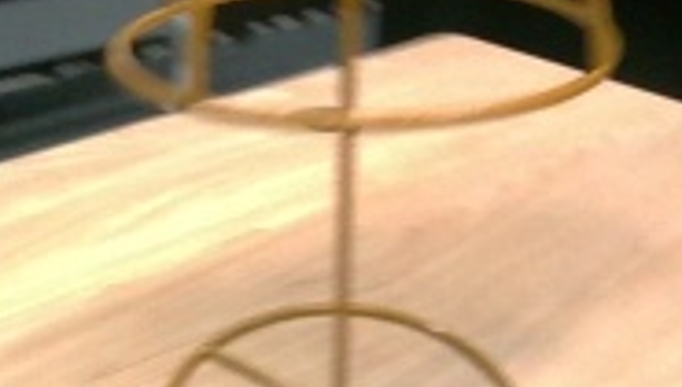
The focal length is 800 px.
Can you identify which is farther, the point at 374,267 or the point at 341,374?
the point at 374,267

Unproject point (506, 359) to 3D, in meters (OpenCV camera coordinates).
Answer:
(0.078, 0.078, 0.398)

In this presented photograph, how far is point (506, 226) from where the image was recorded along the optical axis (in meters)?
0.507

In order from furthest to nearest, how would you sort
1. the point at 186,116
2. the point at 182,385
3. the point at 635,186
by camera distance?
1. the point at 186,116
2. the point at 635,186
3. the point at 182,385

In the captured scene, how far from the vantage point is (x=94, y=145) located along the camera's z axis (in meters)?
0.597

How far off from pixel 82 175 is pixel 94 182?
1.3 centimetres

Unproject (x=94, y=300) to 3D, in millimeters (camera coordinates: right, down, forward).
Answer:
(-134, 57, 427)

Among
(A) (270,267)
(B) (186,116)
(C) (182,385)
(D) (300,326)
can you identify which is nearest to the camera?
(C) (182,385)

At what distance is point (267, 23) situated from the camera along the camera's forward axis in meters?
2.784

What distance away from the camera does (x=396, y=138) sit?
61.6 centimetres

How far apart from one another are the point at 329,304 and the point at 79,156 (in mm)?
259

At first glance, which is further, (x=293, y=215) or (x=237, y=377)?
(x=293, y=215)

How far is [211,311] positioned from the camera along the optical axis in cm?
42.4

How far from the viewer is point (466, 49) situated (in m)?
0.801

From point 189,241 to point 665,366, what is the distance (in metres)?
0.263

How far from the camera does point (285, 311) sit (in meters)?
0.420

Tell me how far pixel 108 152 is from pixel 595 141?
1.196 ft

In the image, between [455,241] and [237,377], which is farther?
[455,241]

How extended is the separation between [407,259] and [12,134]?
176.7 cm

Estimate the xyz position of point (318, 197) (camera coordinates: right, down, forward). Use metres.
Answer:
(-0.016, 0.002, 0.533)

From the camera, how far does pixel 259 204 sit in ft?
1.720

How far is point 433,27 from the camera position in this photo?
176.7 centimetres
